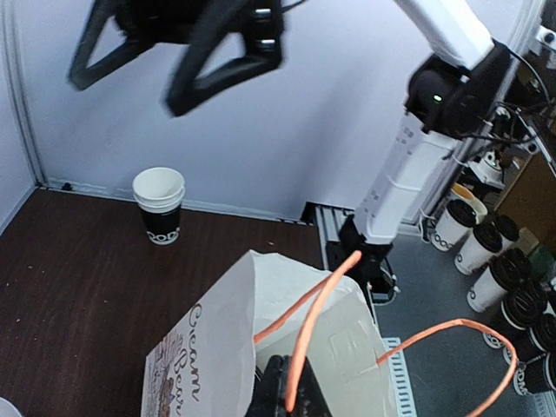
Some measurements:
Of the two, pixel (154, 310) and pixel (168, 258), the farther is pixel (168, 258).
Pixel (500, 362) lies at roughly 452mm from the camera.
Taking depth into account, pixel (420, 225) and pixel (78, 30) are 896mm apart.
